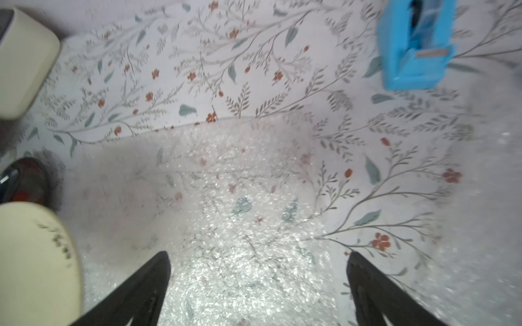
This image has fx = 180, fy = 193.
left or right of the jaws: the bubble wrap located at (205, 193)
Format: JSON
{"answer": "left"}
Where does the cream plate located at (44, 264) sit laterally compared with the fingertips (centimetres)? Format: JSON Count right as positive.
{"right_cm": -19.6}
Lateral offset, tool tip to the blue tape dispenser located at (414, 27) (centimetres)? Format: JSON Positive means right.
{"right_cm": 15.4}
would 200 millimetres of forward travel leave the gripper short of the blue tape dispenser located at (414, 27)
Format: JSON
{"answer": false}
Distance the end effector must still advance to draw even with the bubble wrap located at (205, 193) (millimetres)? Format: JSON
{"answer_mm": 135}
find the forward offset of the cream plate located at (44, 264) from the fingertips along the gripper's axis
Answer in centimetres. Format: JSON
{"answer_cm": 4.4}
